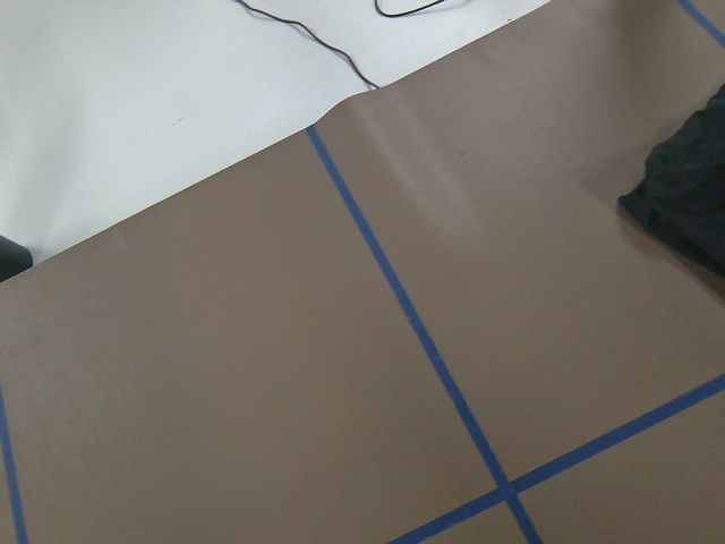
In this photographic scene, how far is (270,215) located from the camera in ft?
1.668

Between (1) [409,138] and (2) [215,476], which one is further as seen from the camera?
(1) [409,138]

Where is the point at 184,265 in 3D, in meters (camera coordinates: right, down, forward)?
(-0.173, -0.009, 0.508)

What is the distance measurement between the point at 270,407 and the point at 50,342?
0.764 ft

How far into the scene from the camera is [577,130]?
483mm

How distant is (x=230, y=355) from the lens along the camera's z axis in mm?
475

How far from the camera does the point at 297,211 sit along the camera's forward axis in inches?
19.88

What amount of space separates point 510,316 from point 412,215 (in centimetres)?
12.5

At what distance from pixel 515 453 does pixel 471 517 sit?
59 millimetres

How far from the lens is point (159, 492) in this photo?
1.472 feet

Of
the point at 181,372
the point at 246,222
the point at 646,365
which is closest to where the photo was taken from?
the point at 646,365

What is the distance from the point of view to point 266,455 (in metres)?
0.444

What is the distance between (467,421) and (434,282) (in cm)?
11.9

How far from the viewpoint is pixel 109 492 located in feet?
1.492

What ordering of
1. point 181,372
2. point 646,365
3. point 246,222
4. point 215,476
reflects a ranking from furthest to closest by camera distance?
point 246,222 → point 181,372 → point 215,476 → point 646,365

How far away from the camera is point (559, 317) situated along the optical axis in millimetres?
437

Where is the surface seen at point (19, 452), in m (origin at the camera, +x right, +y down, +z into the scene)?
(-0.313, 0.162, 0.477)

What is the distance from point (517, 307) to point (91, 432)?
1.287 feet

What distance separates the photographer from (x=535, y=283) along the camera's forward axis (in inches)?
17.64

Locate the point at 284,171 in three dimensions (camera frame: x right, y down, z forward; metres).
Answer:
(-0.077, -0.102, 0.520)

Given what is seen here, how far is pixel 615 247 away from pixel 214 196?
1.228ft

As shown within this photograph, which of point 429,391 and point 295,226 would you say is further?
point 295,226

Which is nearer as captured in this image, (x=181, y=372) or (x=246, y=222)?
(x=181, y=372)
